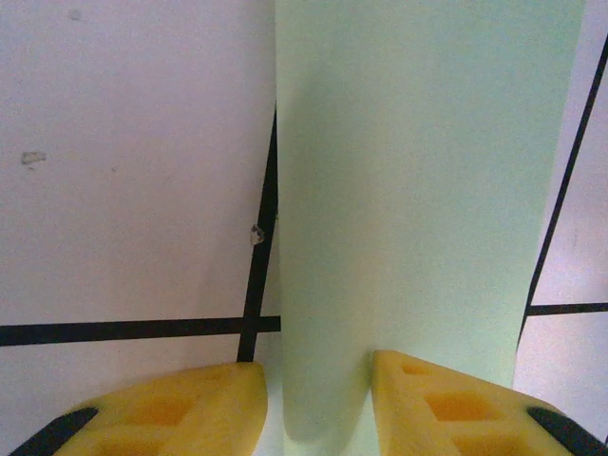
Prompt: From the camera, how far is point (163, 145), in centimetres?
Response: Approximately 6.2 centimetres

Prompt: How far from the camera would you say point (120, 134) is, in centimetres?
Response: Approximately 5.9 centimetres

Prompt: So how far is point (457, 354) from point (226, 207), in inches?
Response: Approximately 3.2 inches

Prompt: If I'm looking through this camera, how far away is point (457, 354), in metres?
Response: Approximately 0.108 metres

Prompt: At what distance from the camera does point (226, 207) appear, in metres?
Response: Approximately 0.069 metres

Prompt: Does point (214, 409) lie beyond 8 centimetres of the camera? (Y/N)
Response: N

